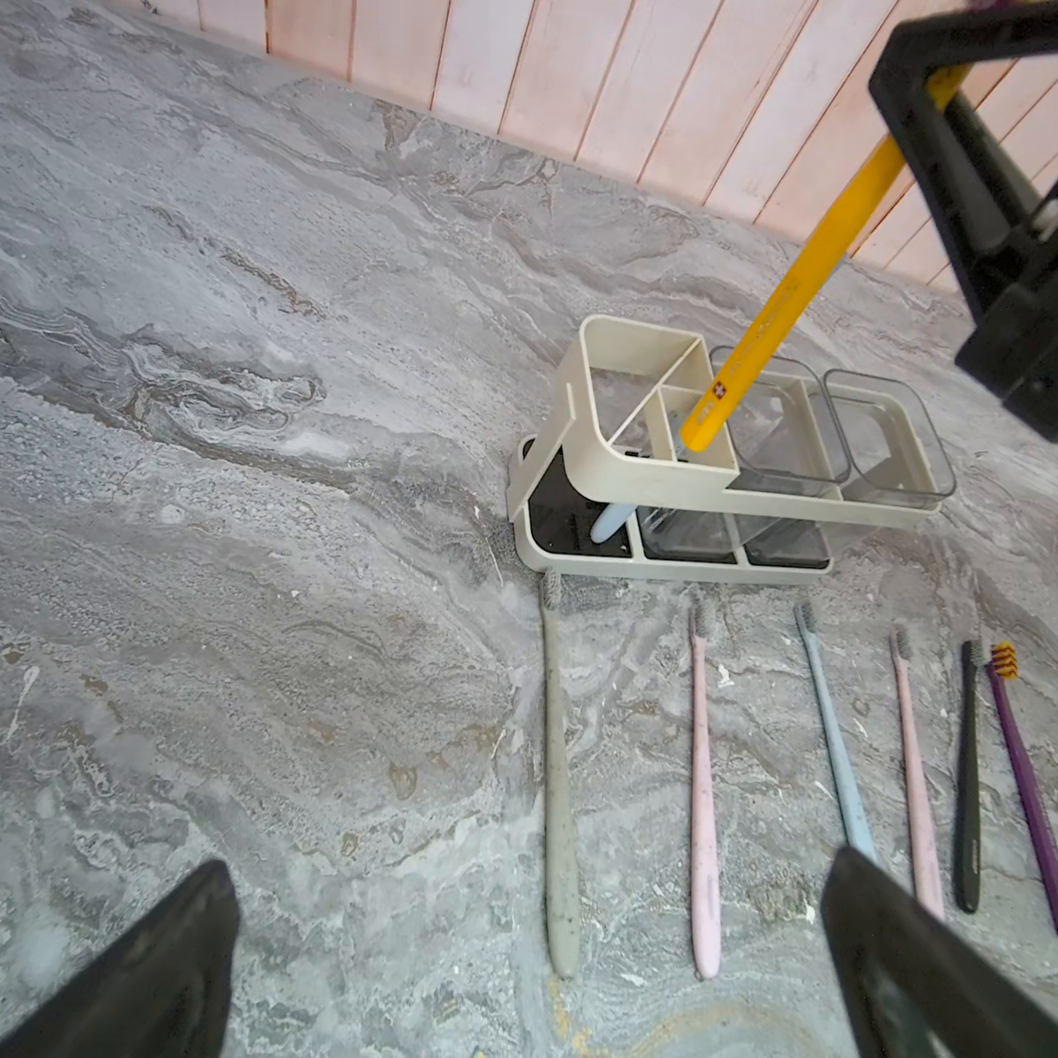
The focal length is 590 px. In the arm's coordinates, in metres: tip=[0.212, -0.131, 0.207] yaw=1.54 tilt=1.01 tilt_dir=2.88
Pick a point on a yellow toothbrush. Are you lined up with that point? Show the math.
Yellow toothbrush: pixel (790, 292)
Spot straight below the gripper: (380, 883)
Offset right in the image ≈ 0.094 m
Offset up in the image ≈ 0.164 m
Image right, in the arm's axes = (cos(yaw), sin(yaw)) = (cos(1.54), sin(1.54)) = (0.031, 1.000)
Image up, in the arm's axes = (-sin(yaw), cos(yaw)) = (-1.000, 0.031)
Move = offset right · image right + offset up · image up = 0.094 · (0.031, 1.000) + 0.164 · (-1.000, 0.031) = (-0.161, 0.099) m
Target = tip + move = (0.212, -0.131) + (-0.161, 0.099) = (0.051, -0.032) m
Length of the move = √((-0.161)² + 0.099²) = 0.189 m
Lined up (within 0.02 m)? 0.189 ≥ 0.02, so no
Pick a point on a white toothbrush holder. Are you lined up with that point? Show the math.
White toothbrush holder: pixel (581, 366)
Spot straight below the gripper: (380, 883)
Offset right in the image ≈ 0.055 m
Offset up in the image ≈ 0.197 m
Image right, in the arm's axes = (cos(yaw), sin(yaw)) = (cos(1.54), sin(1.54)) = (0.031, 1.000)
Image up, in the arm's axes = (-sin(yaw), cos(yaw)) = (-1.000, 0.031)
Move = offset right · image right + offset up · image up = 0.055 · (0.031, 1.000) + 0.197 · (-1.000, 0.031) = (-0.195, 0.061) m
Target = tip + move = (0.212, -0.131) + (-0.195, 0.061) = (0.017, -0.070) m
Length of the move = √((-0.195)² + 0.061²) = 0.204 m
Lined up (within 0.02 m)? 0.204 ≥ 0.02, so no
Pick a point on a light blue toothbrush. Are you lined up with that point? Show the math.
Light blue toothbrush: pixel (612, 522)
Spot straight below the gripper: (380, 883)
Offset right in the image ≈ 0.109 m
Offset up in the image ≈ 0.172 m
Image right, in the arm's axes = (cos(yaw), sin(yaw)) = (cos(1.54), sin(1.54)) = (0.031, 1.000)
Image up, in the arm's axes = (-sin(yaw), cos(yaw)) = (-1.000, 0.031)
Move = offset right · image right + offset up · image up = 0.109 · (0.031, 1.000) + 0.172 · (-1.000, 0.031) = (-0.169, 0.114) m
Target = tip + move = (0.212, -0.131) + (-0.169, 0.114) = (0.043, -0.017) m
Length of the move = √((-0.169)² + 0.114²) = 0.204 m
Lined up (within 0.02 m)? 0.204 ≥ 0.02, so no
